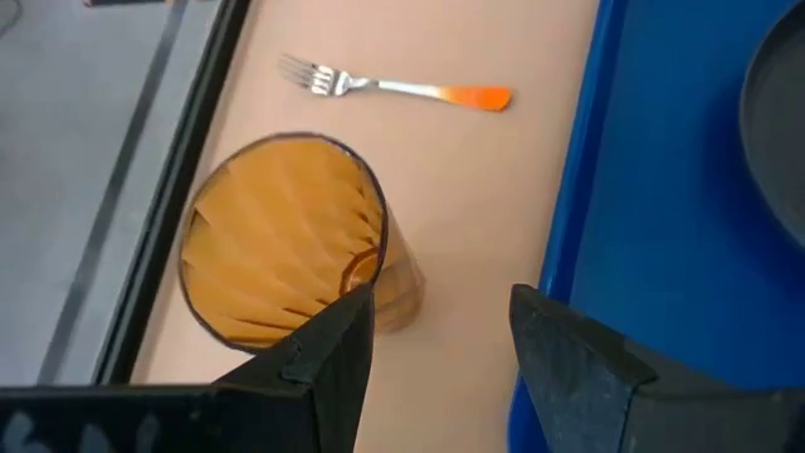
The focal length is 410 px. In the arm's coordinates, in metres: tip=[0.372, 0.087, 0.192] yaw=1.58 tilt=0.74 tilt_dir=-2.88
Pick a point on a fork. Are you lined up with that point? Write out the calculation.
Fork: at (325, 81)
Going straight down, the gripper lands at: (483, 352)
Error right in the image ≈ -0.131 m
Error up in the image ≈ 0.249 m
Image right, in the arm's axes = (cos(yaw), sin(yaw)) = (cos(1.58), sin(1.58)) = (-0.009, 1.000)
Image up, in the arm's axes = (-sin(yaw), cos(yaw)) = (-1.000, -0.009)
Move = error right × image right + error up × image up = -0.131 × (-0.009, 1.000) + 0.249 × (-1.000, -0.009) = (-0.248, -0.133) m
New position = tip + move = (0.372, 0.087) + (-0.248, -0.133) = (0.124, -0.046) m
Distance to move = √((-0.248)² + (-0.133)²) = 0.281 m
Lined up (within 0.02 m)? 0.281 ≥ 0.02, so no
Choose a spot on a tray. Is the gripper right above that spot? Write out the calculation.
Tray: at (674, 262)
Going straight down, the gripper lands at: (483, 352)
Error right in the image ≈ 0.138 m
Error up in the image ≈ 0.058 m
Image right, in the arm's axes = (cos(yaw), sin(yaw)) = (cos(1.58), sin(1.58)) = (-0.009, 1.000)
Image up, in the arm's axes = (-sin(yaw), cos(yaw)) = (-1.000, -0.009)
Move = error right × image right + error up × image up = 0.138 × (-0.009, 1.000) + 0.058 × (-1.000, -0.009) = (-0.059, 0.137) m
New position = tip + move = (0.372, 0.087) + (-0.059, 0.137) = (0.313, 0.224) m
Distance to move = √((-0.059)² + 0.137²) = 0.149 m
Lined up (within 0.02 m)? 0.149 ≥ 0.02, so no
